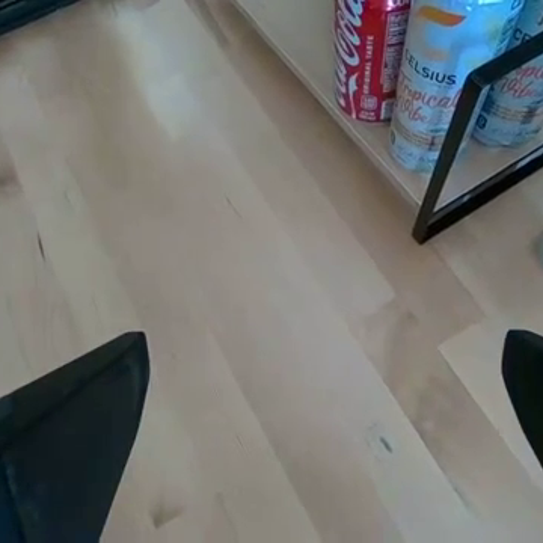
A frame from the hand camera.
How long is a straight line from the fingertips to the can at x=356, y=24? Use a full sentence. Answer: The straight-line distance between the gripper tips and the can at x=356, y=24 is 27.1 centimetres.
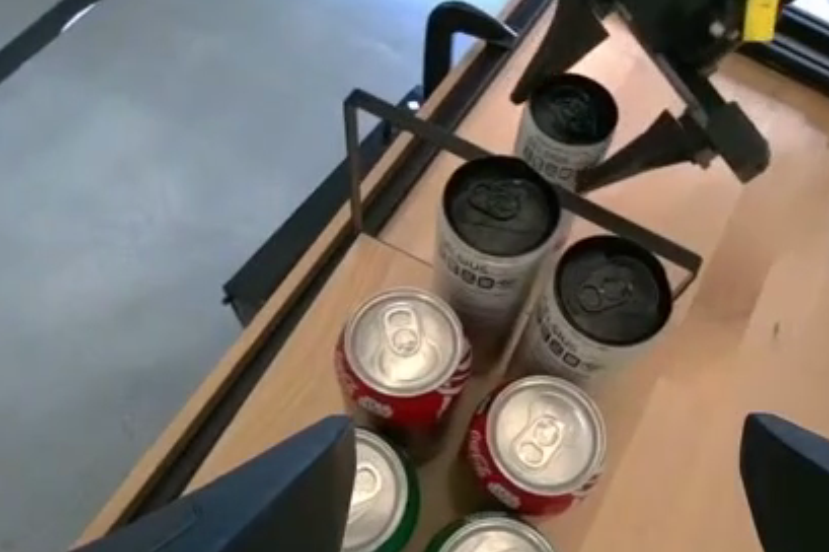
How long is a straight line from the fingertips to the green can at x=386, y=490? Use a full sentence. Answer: The straight-line distance between the gripper tips and the green can at x=386, y=490 is 17.8 centimetres.
